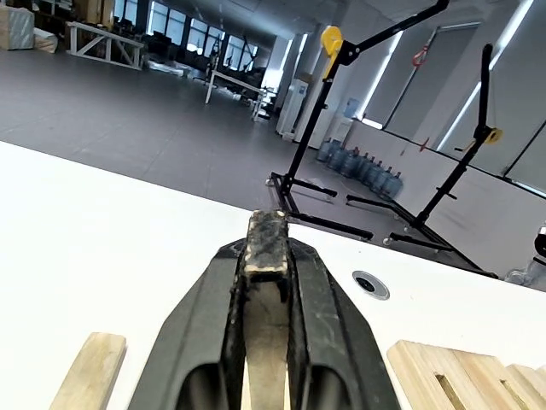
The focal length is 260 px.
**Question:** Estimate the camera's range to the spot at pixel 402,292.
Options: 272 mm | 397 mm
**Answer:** 397 mm

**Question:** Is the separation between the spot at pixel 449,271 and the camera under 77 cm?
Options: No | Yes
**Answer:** Yes

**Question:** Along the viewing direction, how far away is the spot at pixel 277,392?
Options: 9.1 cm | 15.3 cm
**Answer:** 9.1 cm

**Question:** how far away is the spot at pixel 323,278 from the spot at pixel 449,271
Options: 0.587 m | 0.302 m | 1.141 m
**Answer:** 0.587 m

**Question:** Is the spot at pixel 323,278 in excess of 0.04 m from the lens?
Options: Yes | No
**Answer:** Yes

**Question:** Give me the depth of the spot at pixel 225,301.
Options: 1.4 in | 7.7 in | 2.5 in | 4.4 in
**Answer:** 2.5 in

